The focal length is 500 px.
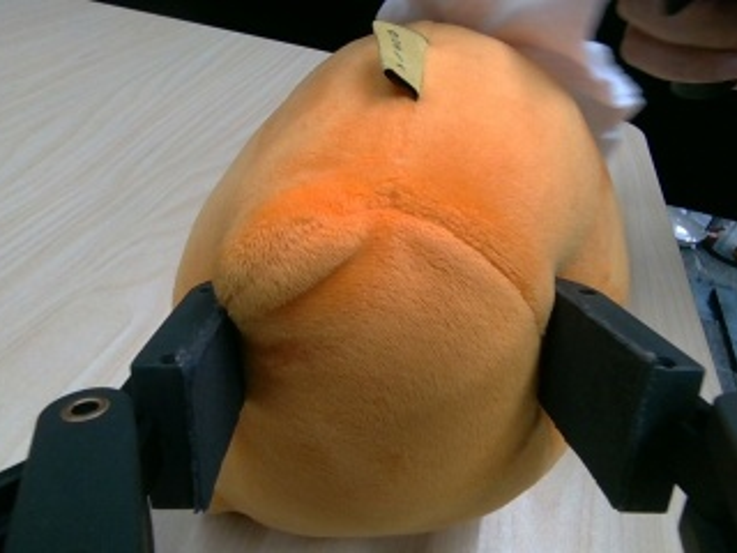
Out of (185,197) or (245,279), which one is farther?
(185,197)

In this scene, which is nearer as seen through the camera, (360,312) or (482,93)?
(360,312)

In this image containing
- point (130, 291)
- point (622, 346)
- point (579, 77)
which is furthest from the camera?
point (130, 291)

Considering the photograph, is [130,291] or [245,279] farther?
[130,291]

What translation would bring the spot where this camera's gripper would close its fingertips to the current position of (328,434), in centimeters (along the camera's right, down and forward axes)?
(-1.0, 1.7, -3.7)

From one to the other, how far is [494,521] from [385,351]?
0.11 m

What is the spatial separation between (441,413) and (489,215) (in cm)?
3.0

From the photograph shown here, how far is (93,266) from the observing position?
0.21 metres

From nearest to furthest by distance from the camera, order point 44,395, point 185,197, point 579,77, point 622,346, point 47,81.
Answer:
1. point 622,346
2. point 579,77
3. point 44,395
4. point 185,197
5. point 47,81

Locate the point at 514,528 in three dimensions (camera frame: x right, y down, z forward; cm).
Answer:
(4.4, 7.6, 15.2)

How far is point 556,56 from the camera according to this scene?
11.4 cm

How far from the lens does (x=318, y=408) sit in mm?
76

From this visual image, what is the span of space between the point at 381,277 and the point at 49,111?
326 mm

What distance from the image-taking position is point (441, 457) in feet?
0.26

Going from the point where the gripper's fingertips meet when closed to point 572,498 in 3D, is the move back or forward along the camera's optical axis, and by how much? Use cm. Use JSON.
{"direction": "forward", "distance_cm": 4.8}

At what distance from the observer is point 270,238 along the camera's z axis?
0.231 feet

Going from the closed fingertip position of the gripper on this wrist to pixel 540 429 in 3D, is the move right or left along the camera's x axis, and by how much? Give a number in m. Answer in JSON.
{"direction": "right", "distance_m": 0.027}

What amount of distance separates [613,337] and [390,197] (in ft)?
0.12

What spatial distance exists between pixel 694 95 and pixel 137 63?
1.194 ft

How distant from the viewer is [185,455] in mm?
65

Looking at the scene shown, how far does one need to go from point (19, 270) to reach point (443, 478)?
200mm

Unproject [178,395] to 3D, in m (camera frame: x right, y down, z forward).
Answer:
(-0.025, 0.015, 0.063)

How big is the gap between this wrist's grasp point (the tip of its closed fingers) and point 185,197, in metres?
0.18

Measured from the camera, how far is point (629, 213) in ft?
1.00

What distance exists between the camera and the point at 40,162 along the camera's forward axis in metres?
0.26

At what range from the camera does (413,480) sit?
0.08m

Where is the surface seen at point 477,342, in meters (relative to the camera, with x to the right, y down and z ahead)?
(0.016, 0.009, 0.073)
